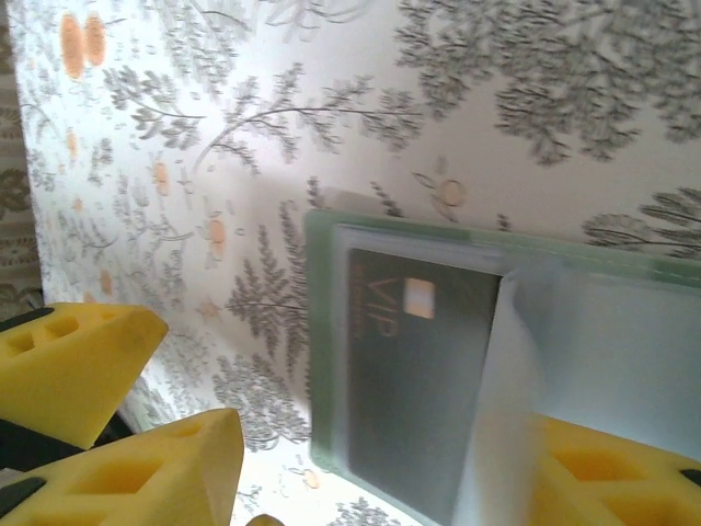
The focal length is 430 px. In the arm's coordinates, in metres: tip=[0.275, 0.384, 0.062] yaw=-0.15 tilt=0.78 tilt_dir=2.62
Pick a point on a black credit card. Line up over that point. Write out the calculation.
Black credit card: pixel (420, 315)
Where the gripper would land: (447, 369)
Gap right in the image ≈ -0.009 m
Gap up in the image ≈ 0.014 m
Image right, in the arm's axes = (cos(yaw), sin(yaw)) = (cos(-0.15), sin(-0.15)) = (0.989, -0.149)
Image up, in the arm's axes = (-sin(yaw), cos(yaw)) = (0.149, 0.989)
Move = gap right × image right + gap up × image up = -0.009 × (0.989, -0.149) + 0.014 × (0.149, 0.989) = (-0.007, 0.015) m
New position = tip + move = (0.275, 0.384) + (-0.007, 0.015) = (0.268, 0.399) m
Length of the move = √((-0.007)² + 0.015²) = 0.017 m
Lined up already (within 0.02 m)? 0.017 < 0.02, so yes
